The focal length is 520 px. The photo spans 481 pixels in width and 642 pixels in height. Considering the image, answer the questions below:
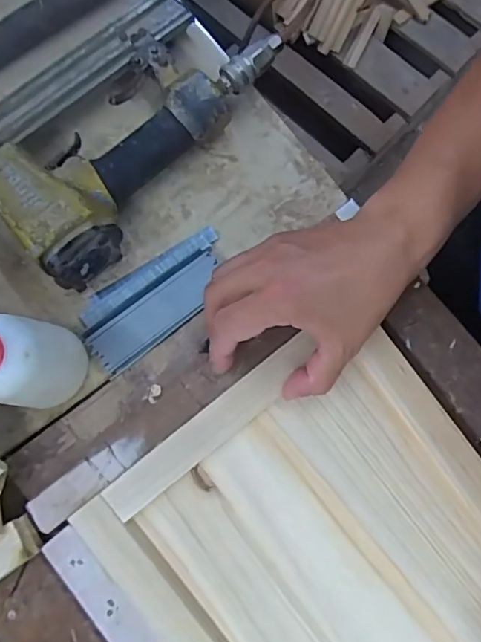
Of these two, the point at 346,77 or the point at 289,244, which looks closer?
the point at 289,244

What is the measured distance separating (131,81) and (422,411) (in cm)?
35.9

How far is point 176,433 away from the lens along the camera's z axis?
37.6 cm

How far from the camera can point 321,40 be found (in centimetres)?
109.3

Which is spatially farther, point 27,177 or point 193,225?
point 193,225

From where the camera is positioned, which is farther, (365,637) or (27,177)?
(27,177)

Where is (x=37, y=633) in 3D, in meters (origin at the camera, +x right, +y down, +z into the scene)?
(-0.139, 0.216, 0.379)

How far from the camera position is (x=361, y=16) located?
1078 mm

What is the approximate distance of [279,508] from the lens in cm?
37.3

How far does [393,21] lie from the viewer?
1.106 meters

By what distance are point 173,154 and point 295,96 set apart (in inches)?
29.87

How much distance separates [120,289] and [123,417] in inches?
3.98

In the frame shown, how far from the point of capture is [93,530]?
372 millimetres

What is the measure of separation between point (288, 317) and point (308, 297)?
0.76 inches

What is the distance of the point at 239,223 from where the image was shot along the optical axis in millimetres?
432

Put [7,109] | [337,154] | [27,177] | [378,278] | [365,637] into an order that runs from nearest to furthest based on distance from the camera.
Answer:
[378,278] → [365,637] → [27,177] → [7,109] → [337,154]

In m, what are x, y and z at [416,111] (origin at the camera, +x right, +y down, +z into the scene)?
(0.382, -0.455, 1.074)

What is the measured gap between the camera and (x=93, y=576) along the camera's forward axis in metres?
0.368

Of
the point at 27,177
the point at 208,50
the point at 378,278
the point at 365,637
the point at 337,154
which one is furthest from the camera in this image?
the point at 337,154

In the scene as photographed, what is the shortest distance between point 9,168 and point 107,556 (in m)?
0.284

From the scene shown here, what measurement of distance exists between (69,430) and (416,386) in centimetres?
26.1

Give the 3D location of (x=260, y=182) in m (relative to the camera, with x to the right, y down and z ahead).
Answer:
(0.017, -0.118, 0.435)

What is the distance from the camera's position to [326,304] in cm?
31.7
